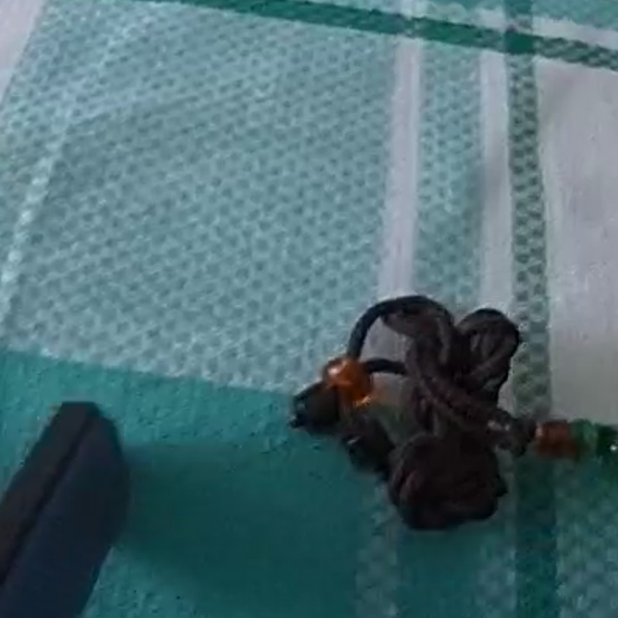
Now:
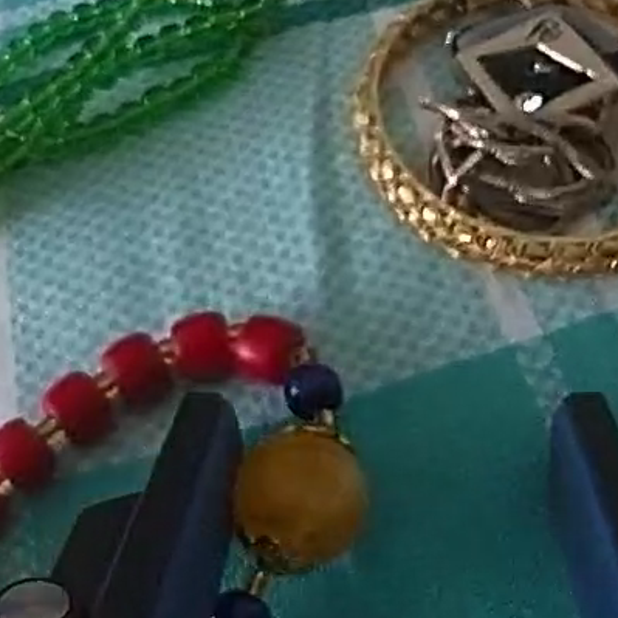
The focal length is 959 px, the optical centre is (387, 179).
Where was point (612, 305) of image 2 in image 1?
out of view
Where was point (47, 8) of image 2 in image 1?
out of view
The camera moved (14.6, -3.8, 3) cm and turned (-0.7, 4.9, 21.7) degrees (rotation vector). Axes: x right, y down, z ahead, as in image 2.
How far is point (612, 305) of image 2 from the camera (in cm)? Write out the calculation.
Same point in image 1: out of view, so can't triangulate
Depth ≈ 14.0 cm
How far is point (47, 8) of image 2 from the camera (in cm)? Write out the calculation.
Same point in image 1: out of view, so can't triangulate
Depth ≈ 18.6 cm
